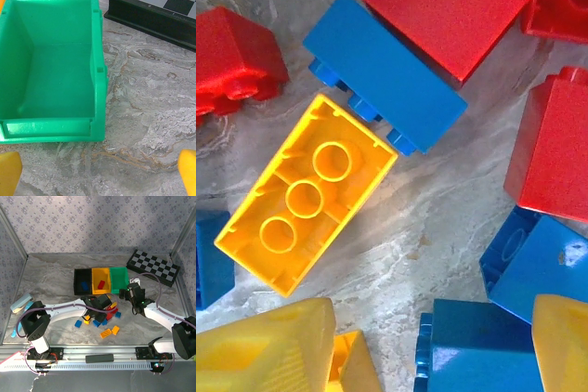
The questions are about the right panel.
the blue block at pixel x=477, y=356 horizontal offset from tool tip	0.6 in to the right.
wrist cam up-down from the gripper axis to the blue block at pixel x=477, y=356	1.1 in down.
the blue block at pixel x=477, y=356 distance along gripper axis	0.4 in.
